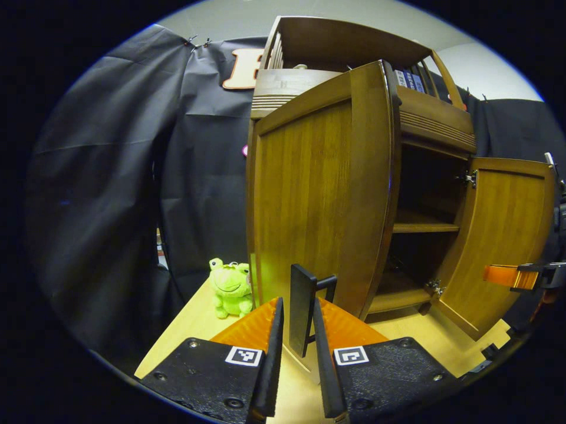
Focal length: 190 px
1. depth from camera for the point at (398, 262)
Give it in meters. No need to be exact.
Somewhere near 0.66 m.
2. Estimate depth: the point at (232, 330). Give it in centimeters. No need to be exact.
9 cm, roughly.
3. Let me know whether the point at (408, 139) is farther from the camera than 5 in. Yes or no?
Yes
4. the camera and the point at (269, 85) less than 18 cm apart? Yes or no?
No
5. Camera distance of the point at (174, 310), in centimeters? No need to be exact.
Roughly 66 cm from the viewpoint.
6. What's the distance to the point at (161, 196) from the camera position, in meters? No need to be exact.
Estimated at 0.59 m.
